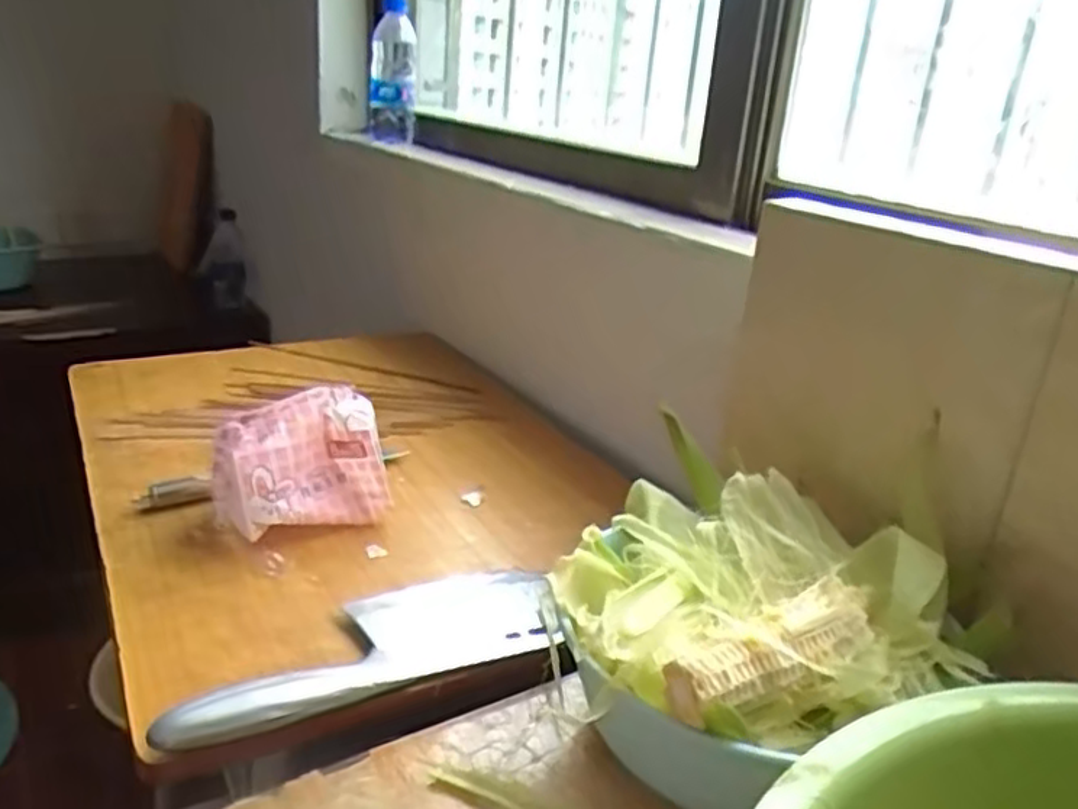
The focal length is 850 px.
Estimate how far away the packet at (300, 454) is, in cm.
52.7
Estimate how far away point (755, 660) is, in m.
0.34
